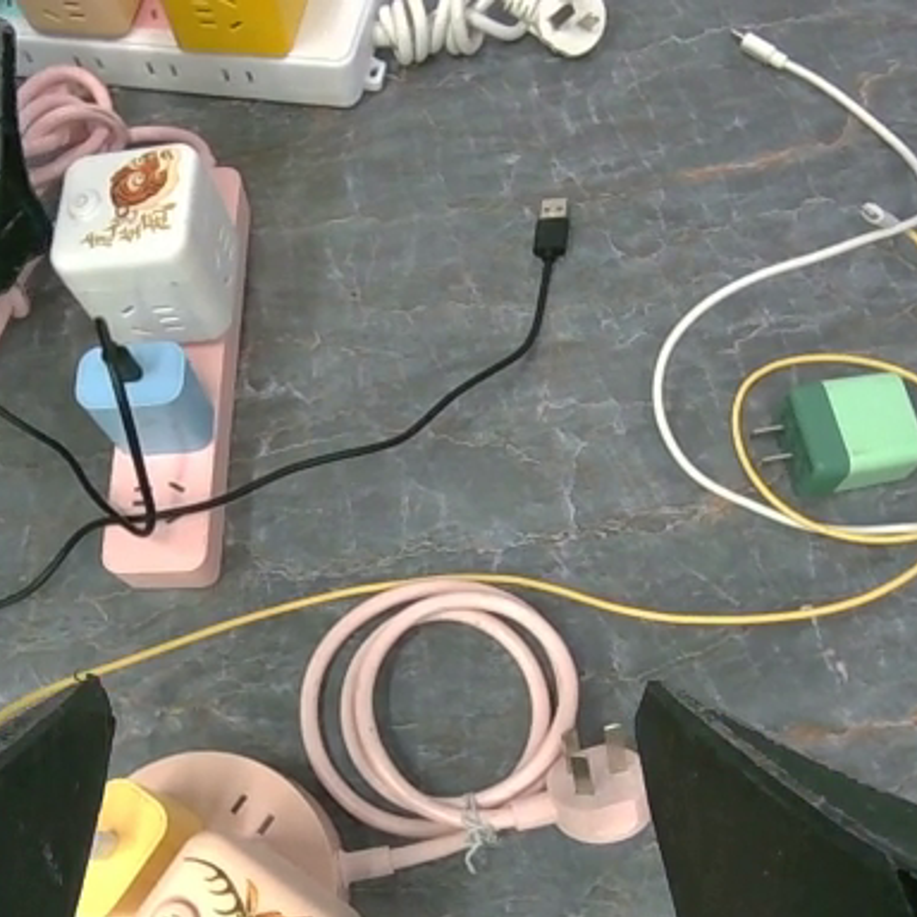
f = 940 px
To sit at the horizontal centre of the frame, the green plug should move left.
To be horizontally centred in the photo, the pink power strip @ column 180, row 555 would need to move right.
